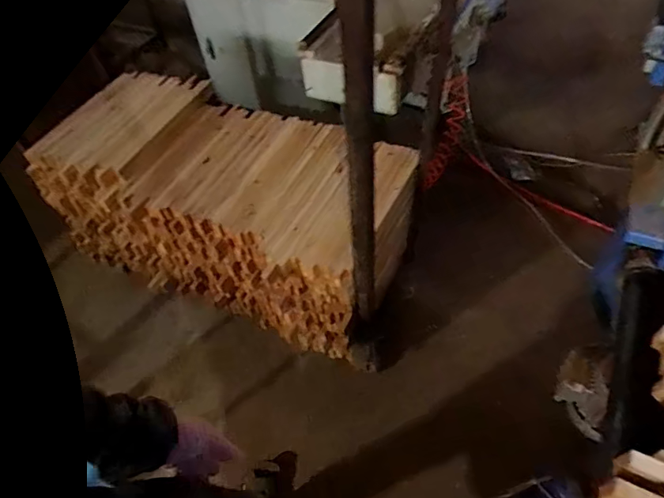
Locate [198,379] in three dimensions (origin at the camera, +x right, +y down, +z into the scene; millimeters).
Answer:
(-470, 461, 1603)

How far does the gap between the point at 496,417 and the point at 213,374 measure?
3.141ft

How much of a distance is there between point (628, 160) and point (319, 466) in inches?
71.46

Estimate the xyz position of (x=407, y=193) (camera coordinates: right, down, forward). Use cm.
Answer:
(20.0, -14.8, 120.5)

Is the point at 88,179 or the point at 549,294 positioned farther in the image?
the point at 549,294

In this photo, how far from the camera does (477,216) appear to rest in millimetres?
1861

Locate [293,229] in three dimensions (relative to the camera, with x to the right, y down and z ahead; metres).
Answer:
(-0.100, -0.050, 1.184)

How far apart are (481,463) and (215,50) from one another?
6.833 feet

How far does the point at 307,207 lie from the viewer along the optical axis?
1293mm

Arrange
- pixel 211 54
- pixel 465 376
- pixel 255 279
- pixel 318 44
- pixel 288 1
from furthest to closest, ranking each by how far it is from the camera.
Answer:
pixel 211 54 → pixel 288 1 → pixel 318 44 → pixel 465 376 → pixel 255 279

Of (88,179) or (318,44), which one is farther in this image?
(318,44)

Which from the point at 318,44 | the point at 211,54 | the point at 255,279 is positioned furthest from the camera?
the point at 211,54

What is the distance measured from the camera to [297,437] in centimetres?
147.8

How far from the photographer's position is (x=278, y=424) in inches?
59.18

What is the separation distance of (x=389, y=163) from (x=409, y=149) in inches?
3.21

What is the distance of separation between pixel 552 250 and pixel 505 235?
18.4 centimetres

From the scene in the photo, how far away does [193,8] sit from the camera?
2113 mm

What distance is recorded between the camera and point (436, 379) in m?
1.49

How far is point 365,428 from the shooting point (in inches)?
58.00

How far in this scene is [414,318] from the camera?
1.76 meters

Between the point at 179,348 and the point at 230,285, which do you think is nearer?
the point at 230,285

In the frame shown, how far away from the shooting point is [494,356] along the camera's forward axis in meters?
1.54

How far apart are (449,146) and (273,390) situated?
138.2cm
